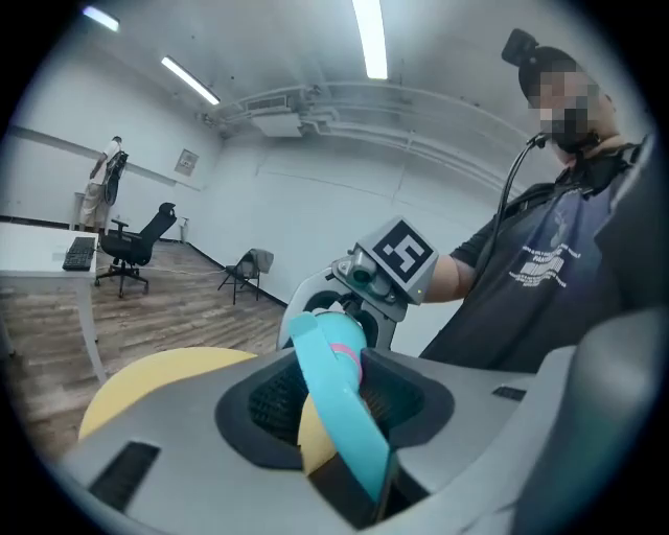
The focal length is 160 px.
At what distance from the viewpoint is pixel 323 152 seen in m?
2.56

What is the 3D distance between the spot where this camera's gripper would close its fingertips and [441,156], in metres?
2.62

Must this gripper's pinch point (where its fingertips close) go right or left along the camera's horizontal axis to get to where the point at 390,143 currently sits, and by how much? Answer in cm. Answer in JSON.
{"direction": "right", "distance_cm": 81.4}

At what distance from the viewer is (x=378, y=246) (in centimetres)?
16.6

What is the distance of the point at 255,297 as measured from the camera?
260.8 centimetres

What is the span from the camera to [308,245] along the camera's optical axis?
260.6cm

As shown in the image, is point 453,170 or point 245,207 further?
point 245,207

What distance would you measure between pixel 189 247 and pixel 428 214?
5.52m

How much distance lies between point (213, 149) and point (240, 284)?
390.2 cm

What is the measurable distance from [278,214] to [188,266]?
2.07 meters

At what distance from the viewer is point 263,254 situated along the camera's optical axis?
7.246ft

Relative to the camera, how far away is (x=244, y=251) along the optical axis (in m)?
2.96

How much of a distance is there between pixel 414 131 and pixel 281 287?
3533 millimetres

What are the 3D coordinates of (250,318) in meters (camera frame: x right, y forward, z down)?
(-1.152, 1.971, 0.736)

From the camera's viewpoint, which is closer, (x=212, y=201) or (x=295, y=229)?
(x=295, y=229)

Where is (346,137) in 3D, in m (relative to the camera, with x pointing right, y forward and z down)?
(0.237, 2.444, -2.371)

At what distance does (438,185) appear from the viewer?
2.09m

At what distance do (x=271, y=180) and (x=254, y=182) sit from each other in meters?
0.45

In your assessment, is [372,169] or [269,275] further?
[269,275]

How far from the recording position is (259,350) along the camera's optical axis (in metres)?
1.48

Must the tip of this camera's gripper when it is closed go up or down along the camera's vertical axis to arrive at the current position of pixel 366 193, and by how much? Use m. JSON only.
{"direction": "up", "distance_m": 1.203}

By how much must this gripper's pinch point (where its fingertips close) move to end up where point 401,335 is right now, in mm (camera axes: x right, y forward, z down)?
(1063, 2132, 1064)

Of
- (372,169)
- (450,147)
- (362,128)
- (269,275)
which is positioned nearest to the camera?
(450,147)

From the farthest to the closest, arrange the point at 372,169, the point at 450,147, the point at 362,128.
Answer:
the point at 372,169 > the point at 362,128 > the point at 450,147

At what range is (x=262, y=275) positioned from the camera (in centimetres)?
283.3

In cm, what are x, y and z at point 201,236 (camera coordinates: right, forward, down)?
(-343.0, 334.4, -73.8)

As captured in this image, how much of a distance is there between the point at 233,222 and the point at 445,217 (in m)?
4.04
